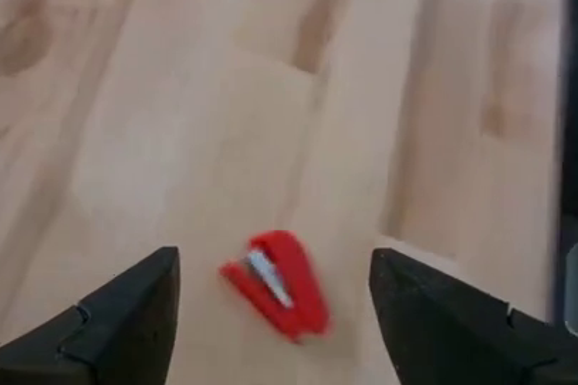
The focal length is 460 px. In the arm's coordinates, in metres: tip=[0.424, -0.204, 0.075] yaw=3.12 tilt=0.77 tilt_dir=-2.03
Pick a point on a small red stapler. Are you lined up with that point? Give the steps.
Small red stapler: at (274, 283)
Spot straight below the gripper: (196, 300)
Error right in the image ≈ 0.026 m
Error up in the image ≈ 0.006 m
Image right, in the arm's axes = (cos(yaw), sin(yaw)) = (cos(3.12), sin(3.12)) = (-1.000, 0.022)
Image up, in the arm's axes = (-sin(yaw), cos(yaw)) = (-0.022, -1.000)
Move = error right × image right + error up × image up = 0.026 × (-1.000, 0.022) + 0.006 × (-0.022, -1.000) = (-0.026, -0.005) m
Goal = tip + move = (0.424, -0.204) + (-0.026, -0.005) = (0.398, -0.209) m
Distance to move = √((-0.026)² + (-0.005)²) = 0.026 m
Lined up (within 0.02 m)? 0.026 ≥ 0.02, so no
